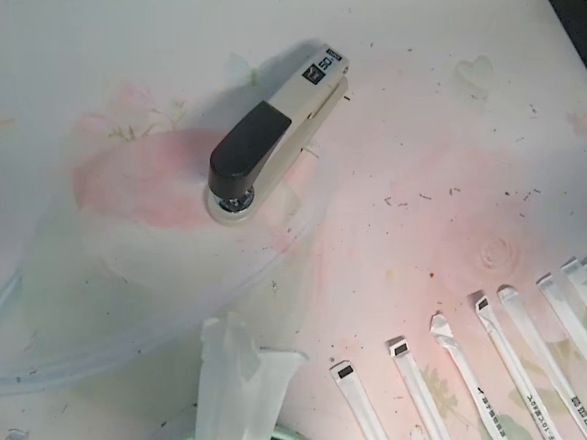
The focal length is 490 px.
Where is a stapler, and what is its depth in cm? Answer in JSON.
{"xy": [257, 152], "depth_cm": 31.7}
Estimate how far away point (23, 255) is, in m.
0.327
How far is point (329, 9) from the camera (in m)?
0.431
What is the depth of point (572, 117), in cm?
43.2
